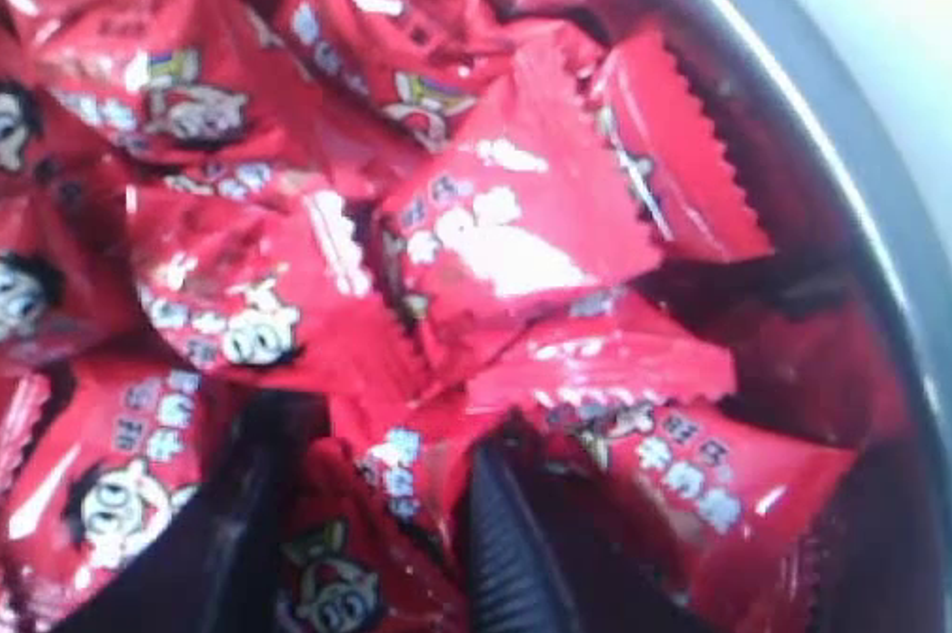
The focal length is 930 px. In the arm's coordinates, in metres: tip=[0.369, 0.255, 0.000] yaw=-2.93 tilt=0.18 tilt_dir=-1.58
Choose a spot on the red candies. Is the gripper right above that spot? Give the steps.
Red candies: at (506, 236)
Where the gripper would land: (375, 508)
Gap right in the picture ≈ 0.012 m
Gap up in the picture ≈ 0.038 m
Picture right, in the arm's axes = (cos(yaw), sin(yaw)) = (cos(-2.93), sin(-2.93)) = (-0.978, -0.210)
Picture up, in the arm's axes = (-sin(yaw), cos(yaw)) = (0.210, -0.978)
Move = gap right * picture right + gap up * picture up = 0.012 * (-0.978, -0.210) + 0.038 * (0.210, -0.978) = (-0.004, -0.040) m
Goal = tip + move = (0.369, 0.255) + (-0.004, -0.040) = (0.365, 0.215) m
Distance to move = sqrt((-0.004)^2 + (-0.040)^2) = 0.040 m
Lined up (within 0.02 m)? 0.040 >= 0.02, so no
